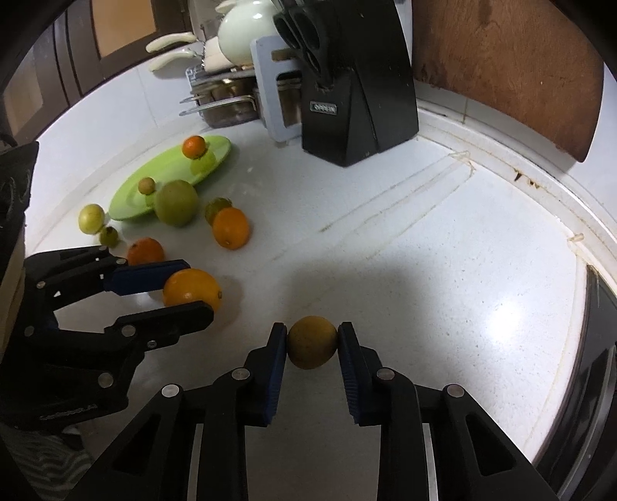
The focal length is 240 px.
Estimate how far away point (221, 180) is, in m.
0.27
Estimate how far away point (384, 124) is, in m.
0.24
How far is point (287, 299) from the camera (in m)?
0.16
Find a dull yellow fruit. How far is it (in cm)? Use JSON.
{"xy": [312, 342], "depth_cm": 10.8}
